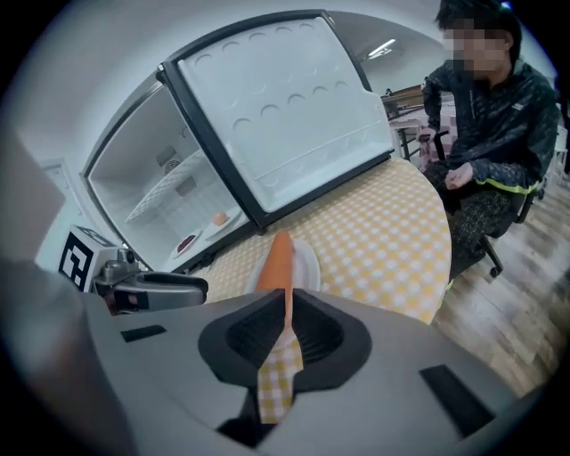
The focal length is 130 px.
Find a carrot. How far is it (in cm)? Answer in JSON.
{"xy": [276, 274], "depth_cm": 16.7}
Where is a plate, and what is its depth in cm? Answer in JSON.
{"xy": [175, 254], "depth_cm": 40.3}
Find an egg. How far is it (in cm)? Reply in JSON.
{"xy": [220, 217], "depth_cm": 37.9}
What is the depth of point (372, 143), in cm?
24.5
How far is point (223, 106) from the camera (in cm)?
18.9
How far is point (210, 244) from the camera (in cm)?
34.7
